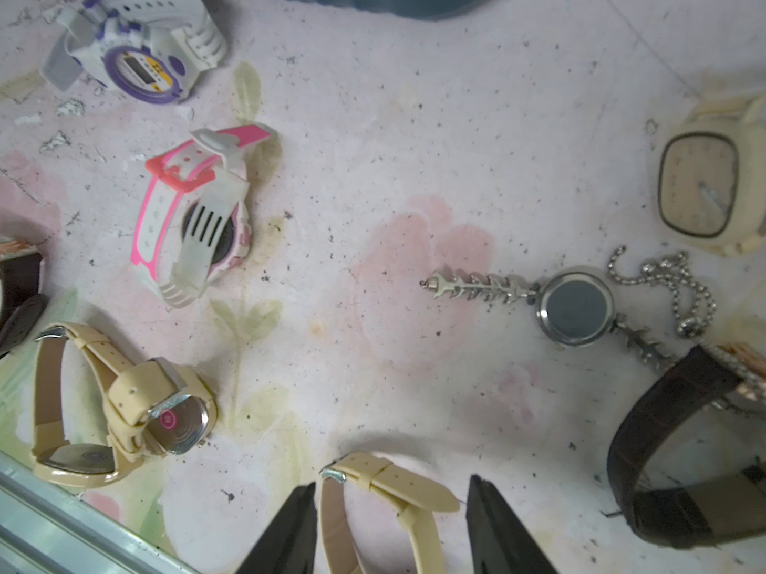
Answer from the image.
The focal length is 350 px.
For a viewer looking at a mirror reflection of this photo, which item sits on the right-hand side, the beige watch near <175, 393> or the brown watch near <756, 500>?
The beige watch.
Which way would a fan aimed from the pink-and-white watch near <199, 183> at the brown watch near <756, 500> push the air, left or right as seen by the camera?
Right.
